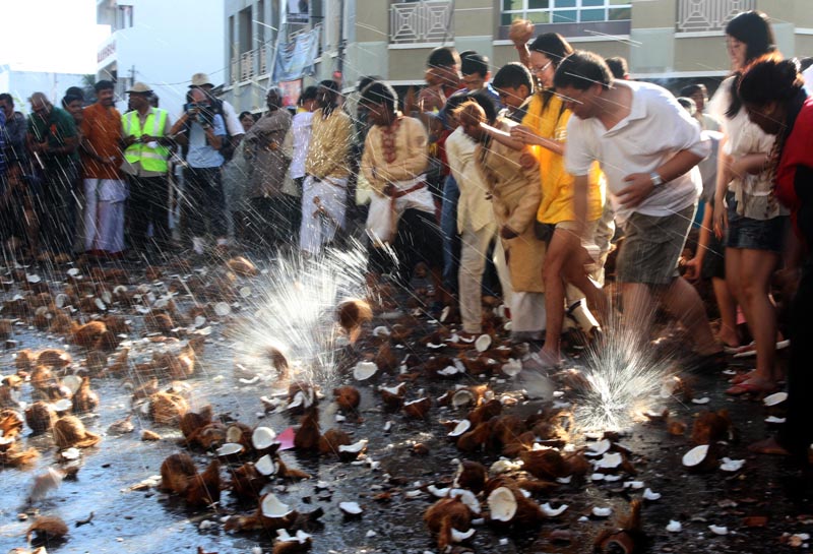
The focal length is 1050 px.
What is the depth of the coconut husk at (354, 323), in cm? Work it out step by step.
Opposite edges: (338, 305), (358, 338)
Actual span ~ 26.4 cm
Span in pixels = sqrt((358 - 338)**2 + (338 - 305)**2) = 39 px
Depth = focal length * actual span / span in pixels = 1050 * 26.4 / 39 = 710.8 cm
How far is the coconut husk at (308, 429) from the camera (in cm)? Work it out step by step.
Opposite edges: (312, 405), (306, 452)
Actual span ~ 21.0 cm
Span in pixels = sqrt((312 - 306)**2 + (452 - 405)**2) = 47 px
Depth = focal length * actual span / span in pixels = 1050 * 21.0 / 47 = 469.1 cm
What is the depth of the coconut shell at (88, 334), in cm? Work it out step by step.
Opposite edges: (73, 331), (107, 331)
Actual span ~ 23.9 cm
Span in pixels = 107 - 73 = 34 px
Depth = focal length * actual span / span in pixels = 1050 * 23.9 / 34 = 738.1 cm
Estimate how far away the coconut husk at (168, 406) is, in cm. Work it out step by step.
Opposite edges: (148, 408), (188, 408)
Actual span ~ 20.5 cm
Span in pixels = 188 - 148 = 40 px
Depth = focal length * actual span / span in pixels = 1050 * 20.5 / 40 = 538.1 cm
